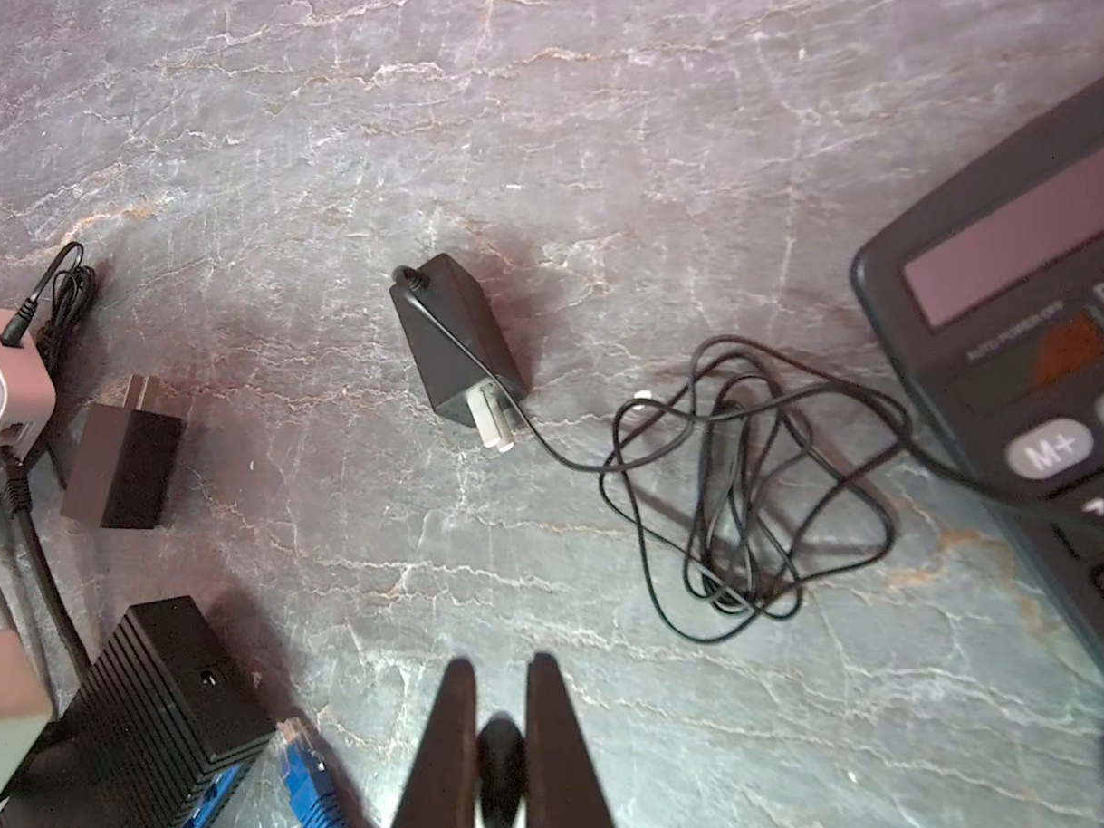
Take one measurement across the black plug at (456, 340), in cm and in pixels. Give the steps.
True span ~ 6.7 cm
Edge pixels: (426, 262), (498, 449)
Span in the image = sqrt((498 - 426)**2 + (449 - 262)**2) = 200 px
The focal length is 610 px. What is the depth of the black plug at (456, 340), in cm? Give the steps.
Distance = focal length * true span / span in the image = 610 * 6.7 / 200 = 20.4 cm
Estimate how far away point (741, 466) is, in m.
0.194
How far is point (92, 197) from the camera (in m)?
0.367
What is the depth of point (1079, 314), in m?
0.148
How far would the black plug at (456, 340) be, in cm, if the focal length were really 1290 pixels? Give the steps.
Distance = focal length * true span / span in the image = 1290 * 6.7 / 200 = 43.2 cm
